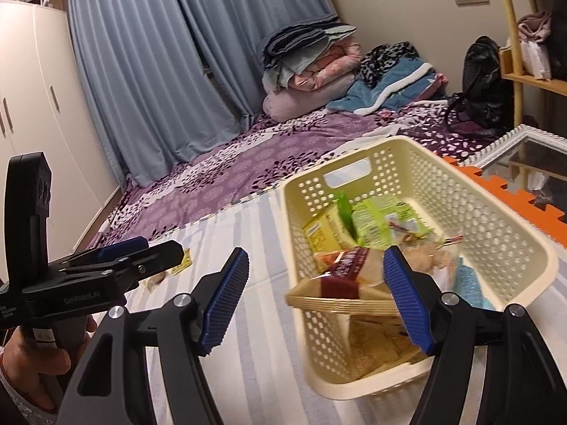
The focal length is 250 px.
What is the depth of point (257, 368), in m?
0.218
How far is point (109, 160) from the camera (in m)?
1.213
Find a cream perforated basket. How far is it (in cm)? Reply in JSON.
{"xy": [513, 262], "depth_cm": 15.7}
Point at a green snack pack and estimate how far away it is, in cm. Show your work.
Location: (373, 216)
Edge pixels: (356, 230), (414, 211)
Span in the image = √((414 - 356)² + (230 - 211)²) = 61 px
True span ≈ 6.8 cm
Depth = focal length × true span / span in the image = 250 × 6.8 / 61 = 27.9 cm
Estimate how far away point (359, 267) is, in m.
0.175
